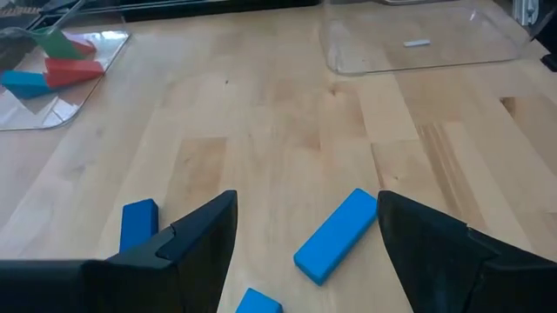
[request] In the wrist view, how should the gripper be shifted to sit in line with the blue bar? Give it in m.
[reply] 0.031 m right and 0.064 m down.
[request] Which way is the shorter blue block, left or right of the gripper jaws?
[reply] Left.
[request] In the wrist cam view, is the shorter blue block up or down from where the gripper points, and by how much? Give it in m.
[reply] 0.068 m down.
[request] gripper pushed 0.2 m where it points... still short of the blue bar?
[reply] No.
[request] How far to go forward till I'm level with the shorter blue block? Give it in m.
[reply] Around 0.091 m.
